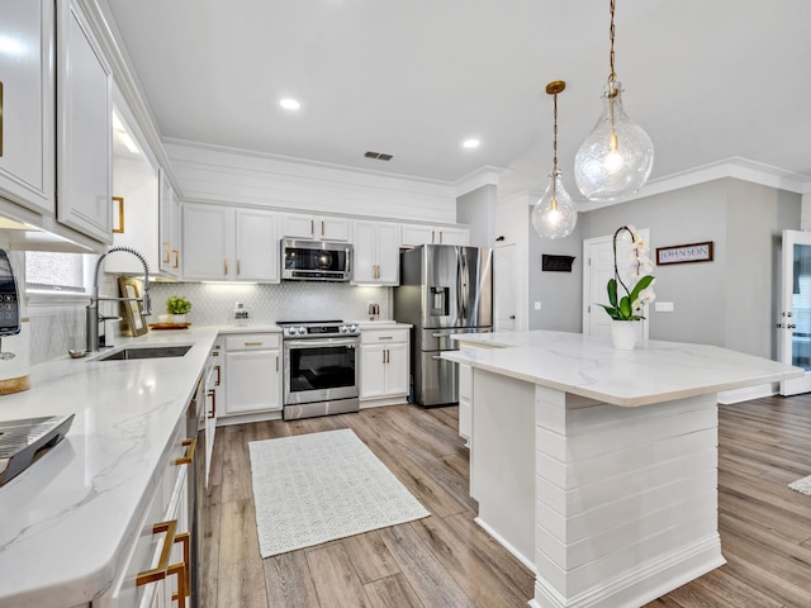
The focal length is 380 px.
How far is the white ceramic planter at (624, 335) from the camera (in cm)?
218.9
